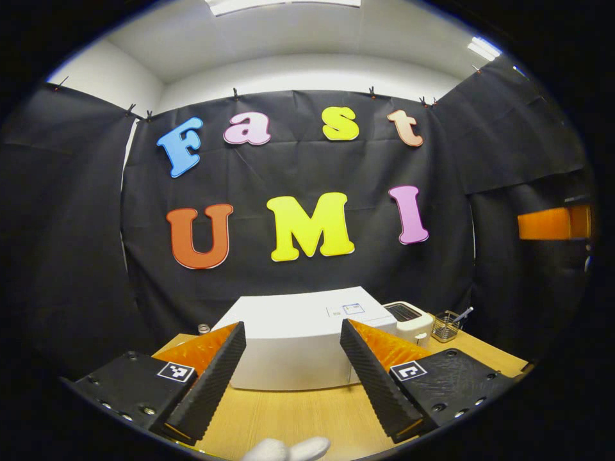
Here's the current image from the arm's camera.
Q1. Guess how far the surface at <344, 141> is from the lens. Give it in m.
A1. Its depth is about 0.907 m.

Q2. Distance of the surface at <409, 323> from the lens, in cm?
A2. It's roughly 46.0 cm from the lens.

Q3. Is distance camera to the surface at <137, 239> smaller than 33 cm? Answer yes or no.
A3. No

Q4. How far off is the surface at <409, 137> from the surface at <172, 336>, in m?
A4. Best guess: 1.679 m.

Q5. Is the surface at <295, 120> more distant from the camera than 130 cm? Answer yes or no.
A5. No

